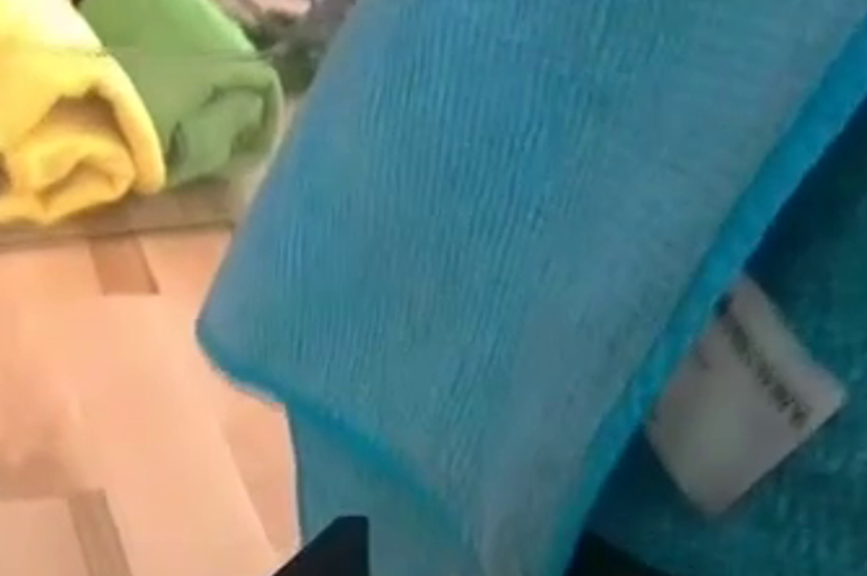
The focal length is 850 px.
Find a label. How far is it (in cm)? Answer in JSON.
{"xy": [741, 393], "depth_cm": 9.0}
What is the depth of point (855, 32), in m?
0.071
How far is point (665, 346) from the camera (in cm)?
8.2
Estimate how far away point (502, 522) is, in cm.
9.7
